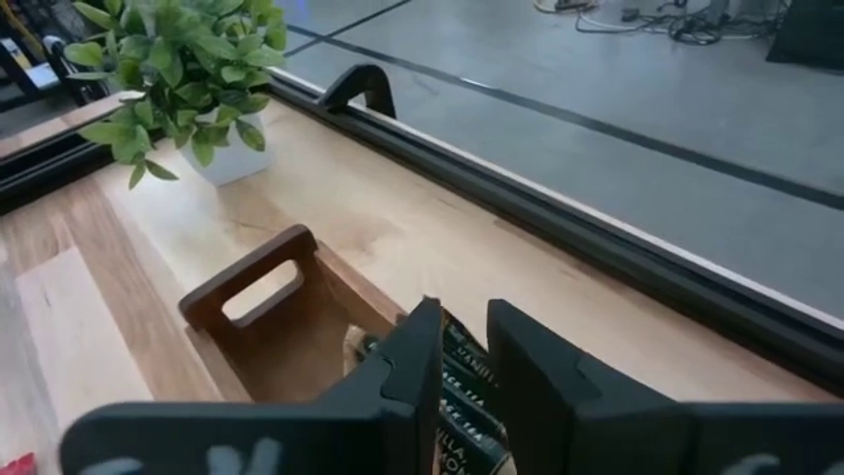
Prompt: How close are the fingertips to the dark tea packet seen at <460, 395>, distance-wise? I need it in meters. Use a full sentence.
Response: Measured from the fingertips, the dark tea packet seen at <460, 395> is 0.047 m away.

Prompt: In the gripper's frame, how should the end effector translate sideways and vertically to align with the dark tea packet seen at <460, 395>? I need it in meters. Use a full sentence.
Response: The in-plane displacement from the gripper axis to the dark tea packet seen at <460, 395> amounts to 0.002 m right and 0.042 m down.

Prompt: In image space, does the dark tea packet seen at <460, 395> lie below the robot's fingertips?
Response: Yes.

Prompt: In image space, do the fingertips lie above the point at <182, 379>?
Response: Yes.

